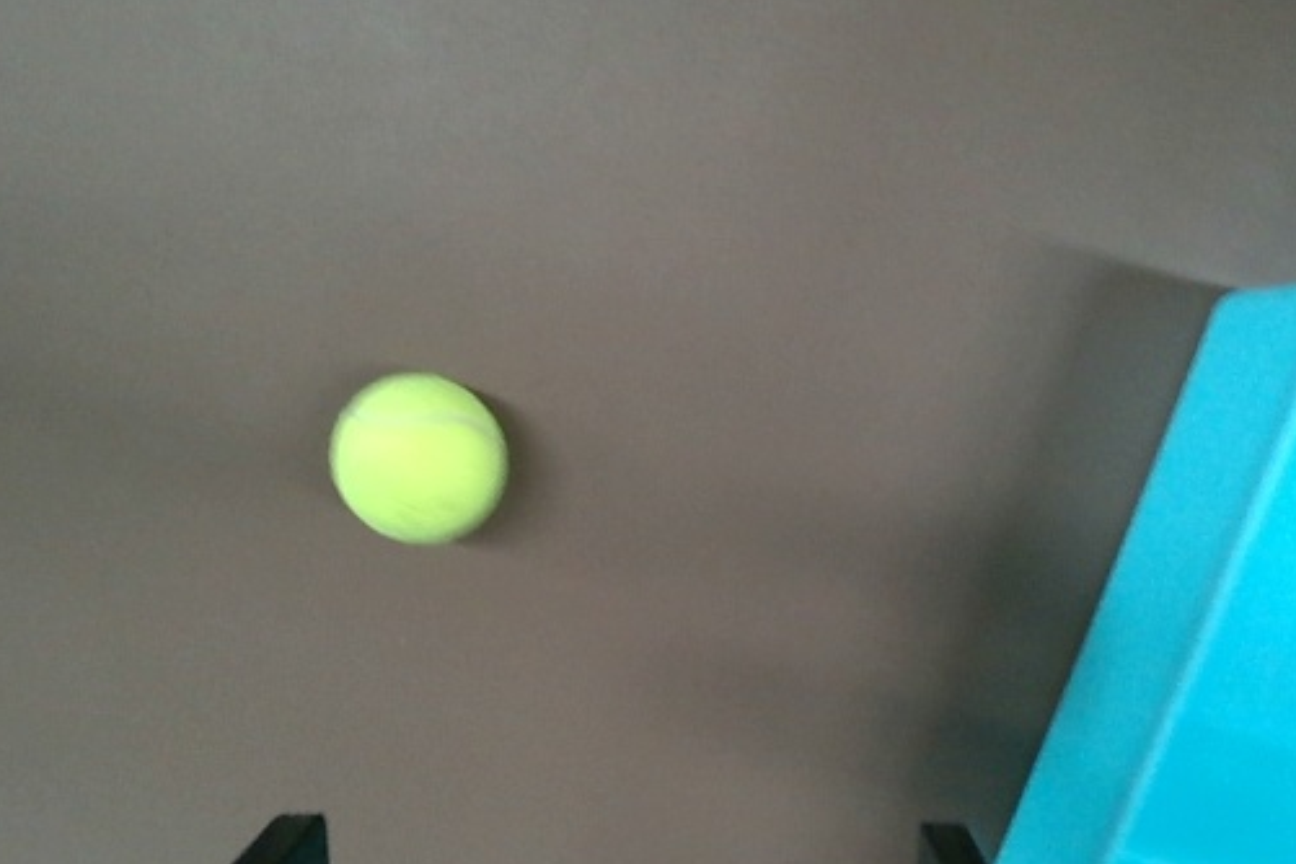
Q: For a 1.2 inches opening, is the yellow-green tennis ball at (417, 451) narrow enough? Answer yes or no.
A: No
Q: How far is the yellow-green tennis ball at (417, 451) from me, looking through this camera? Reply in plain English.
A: It's roughly 15.7 inches from the lens.
